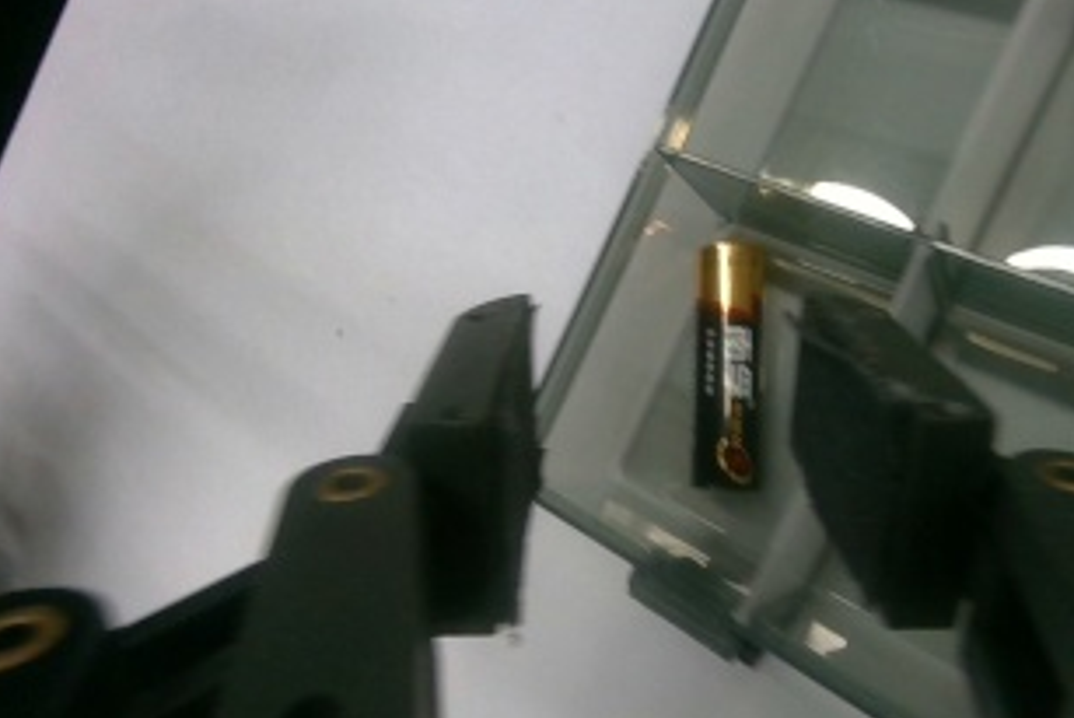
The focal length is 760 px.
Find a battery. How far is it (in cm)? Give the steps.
Position in the image: (732, 260)
Edge pixels: (724, 484), (732, 243)
Size in pixels = √((732 - 724)² + (484 - 243)²) = 241 px
True size ≈ 4.8 cm
Depth = focal length × true size / size in pixels = 760 × 4.8 / 241 = 15.1 cm
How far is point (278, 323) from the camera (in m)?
0.225
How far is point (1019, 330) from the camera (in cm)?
13.4
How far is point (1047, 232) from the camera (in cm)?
13.6
